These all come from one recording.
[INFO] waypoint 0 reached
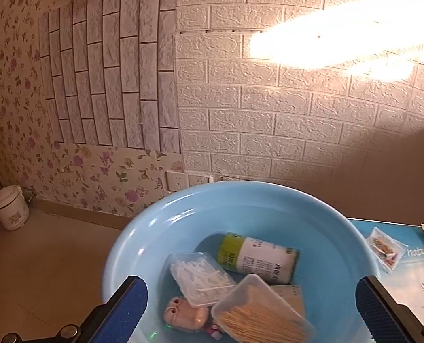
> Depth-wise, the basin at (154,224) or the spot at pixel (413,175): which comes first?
It's the basin at (154,224).
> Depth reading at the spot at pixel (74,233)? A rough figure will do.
I'd say 117 centimetres.
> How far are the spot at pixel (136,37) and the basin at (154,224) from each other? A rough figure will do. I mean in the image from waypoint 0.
I get 66 centimetres.
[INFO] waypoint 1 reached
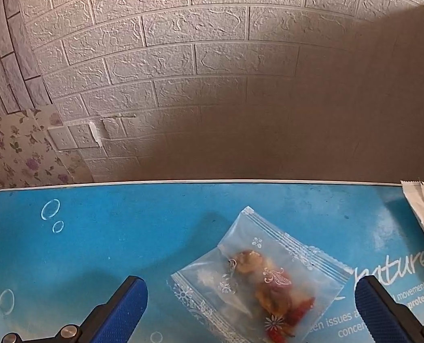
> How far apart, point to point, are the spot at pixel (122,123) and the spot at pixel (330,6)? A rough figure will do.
Roughly 53 centimetres.
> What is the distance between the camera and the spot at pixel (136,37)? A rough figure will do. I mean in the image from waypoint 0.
Roughly 68 centimetres from the viewpoint.
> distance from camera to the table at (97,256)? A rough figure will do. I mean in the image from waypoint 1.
Depth: 14 centimetres.
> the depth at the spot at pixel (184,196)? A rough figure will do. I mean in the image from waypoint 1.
Around 16 centimetres.
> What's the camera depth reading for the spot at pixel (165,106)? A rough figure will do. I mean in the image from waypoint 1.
Roughly 56 centimetres.
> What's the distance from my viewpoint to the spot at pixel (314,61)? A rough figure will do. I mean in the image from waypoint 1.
Estimated at 43 centimetres.
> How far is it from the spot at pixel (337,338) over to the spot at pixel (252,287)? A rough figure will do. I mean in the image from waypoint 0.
Roughly 10 centimetres in a straight line.
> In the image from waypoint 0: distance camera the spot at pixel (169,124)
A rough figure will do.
Looks like 81 centimetres.
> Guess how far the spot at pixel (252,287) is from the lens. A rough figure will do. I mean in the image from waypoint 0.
22 centimetres or so.
